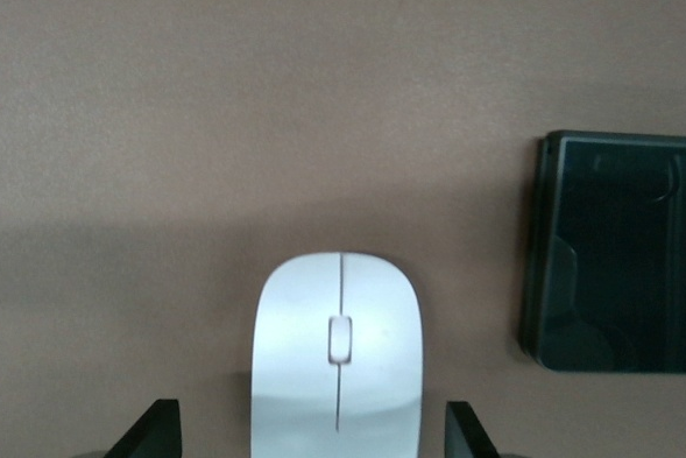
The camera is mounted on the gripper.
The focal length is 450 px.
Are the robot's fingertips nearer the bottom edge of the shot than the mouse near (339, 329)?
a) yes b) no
a
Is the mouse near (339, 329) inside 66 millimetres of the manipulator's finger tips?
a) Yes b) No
a
